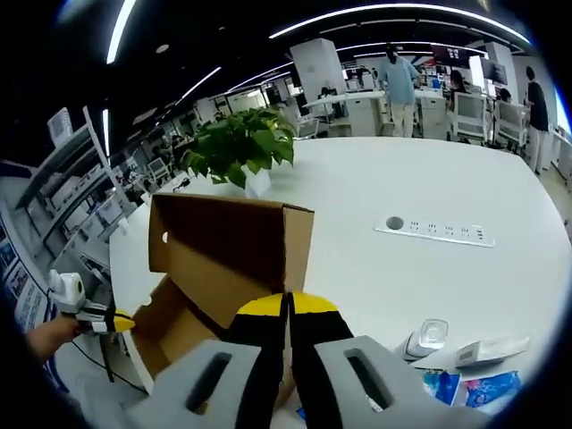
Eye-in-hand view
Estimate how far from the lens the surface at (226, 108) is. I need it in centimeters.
about 534.4 centimeters
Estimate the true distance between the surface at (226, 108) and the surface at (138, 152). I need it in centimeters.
about 327.0 centimeters
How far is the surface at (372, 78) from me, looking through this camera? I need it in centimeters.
about 368.1 centimeters
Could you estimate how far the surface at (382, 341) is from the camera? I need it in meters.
about 0.190 meters
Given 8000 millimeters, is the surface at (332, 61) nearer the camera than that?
yes
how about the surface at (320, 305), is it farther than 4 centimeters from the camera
yes
